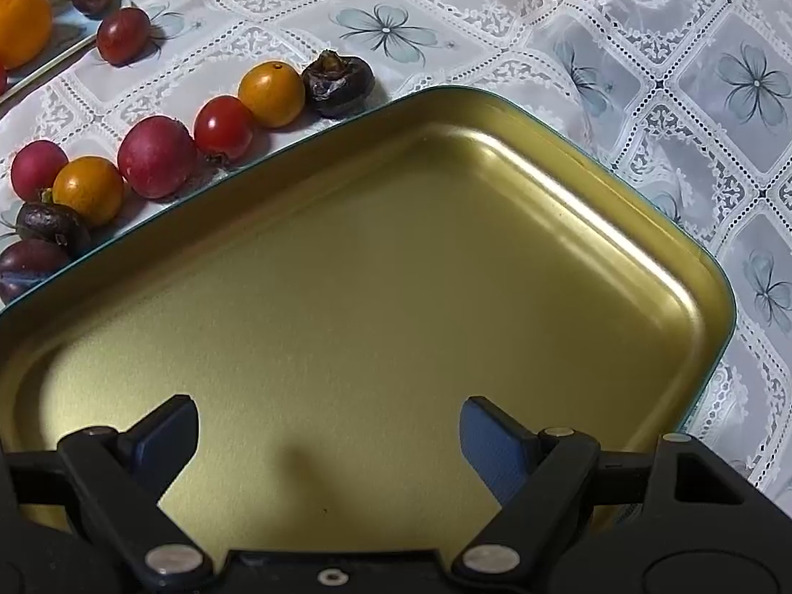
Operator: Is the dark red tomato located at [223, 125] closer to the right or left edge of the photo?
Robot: left
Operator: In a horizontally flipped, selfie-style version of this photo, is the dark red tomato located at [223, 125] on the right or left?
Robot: right
